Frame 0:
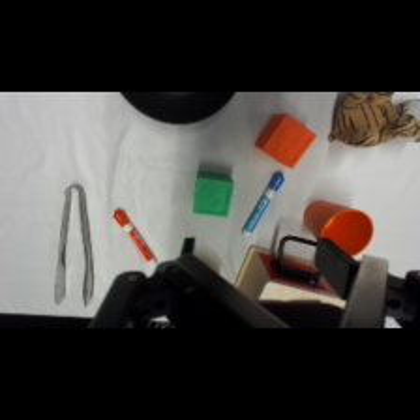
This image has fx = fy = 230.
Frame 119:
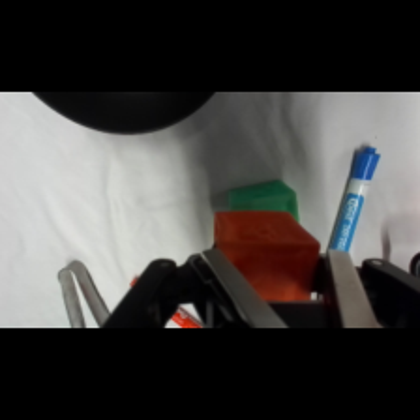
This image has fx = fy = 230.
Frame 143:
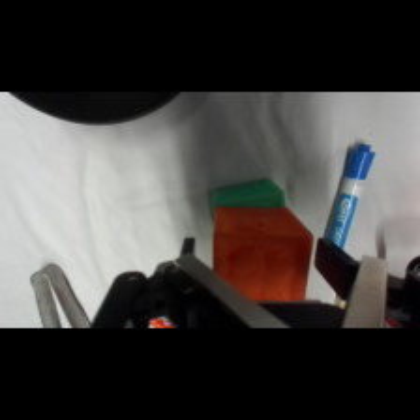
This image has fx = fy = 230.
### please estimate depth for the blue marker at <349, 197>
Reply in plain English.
8.1 inches, roughly.

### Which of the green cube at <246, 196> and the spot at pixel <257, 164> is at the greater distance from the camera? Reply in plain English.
My answer is the spot at pixel <257, 164>.

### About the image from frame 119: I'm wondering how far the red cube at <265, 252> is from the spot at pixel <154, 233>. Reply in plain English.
The distance is about 6.5 inches.

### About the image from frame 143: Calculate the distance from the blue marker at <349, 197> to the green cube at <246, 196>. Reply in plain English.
I'd say 3.9 inches.

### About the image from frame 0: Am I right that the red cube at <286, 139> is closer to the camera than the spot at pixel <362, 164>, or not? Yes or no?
Yes.

